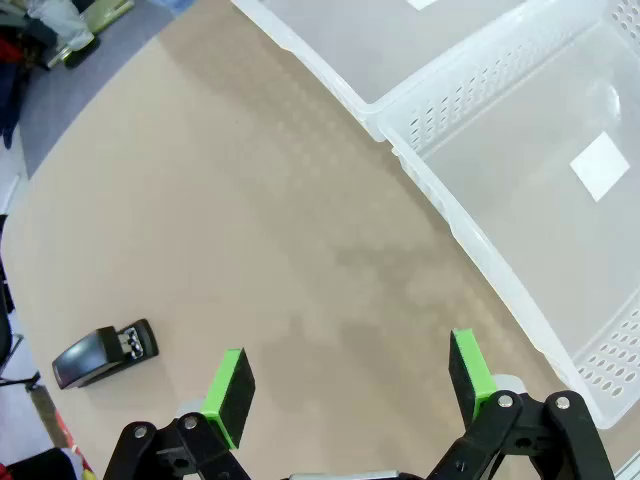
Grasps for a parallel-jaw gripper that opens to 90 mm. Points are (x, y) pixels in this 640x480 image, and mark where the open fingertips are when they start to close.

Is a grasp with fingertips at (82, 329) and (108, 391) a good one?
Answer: Yes

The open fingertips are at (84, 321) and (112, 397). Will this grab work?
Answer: Yes

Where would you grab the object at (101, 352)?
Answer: [[86, 332], [106, 386]]

